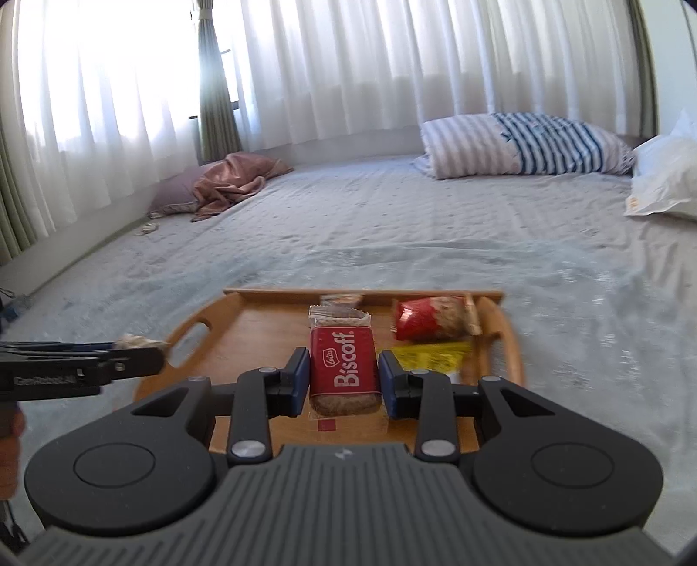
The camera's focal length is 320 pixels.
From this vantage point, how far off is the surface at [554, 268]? Somewhere near 405 millimeters.
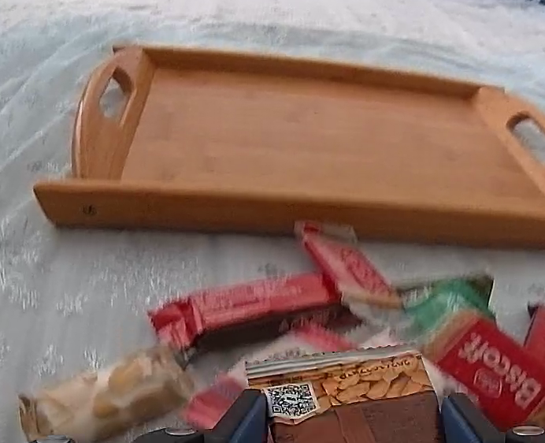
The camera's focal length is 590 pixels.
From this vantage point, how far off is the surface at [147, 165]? Somewhere near 370 millimeters.
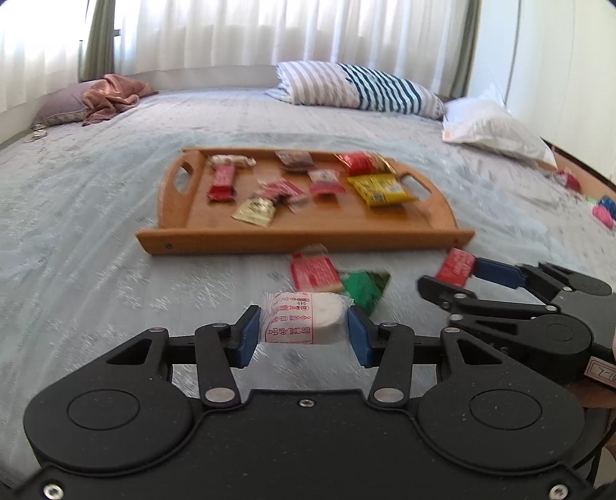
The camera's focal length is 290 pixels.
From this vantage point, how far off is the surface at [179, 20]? Somewhere near 1152 millimeters.
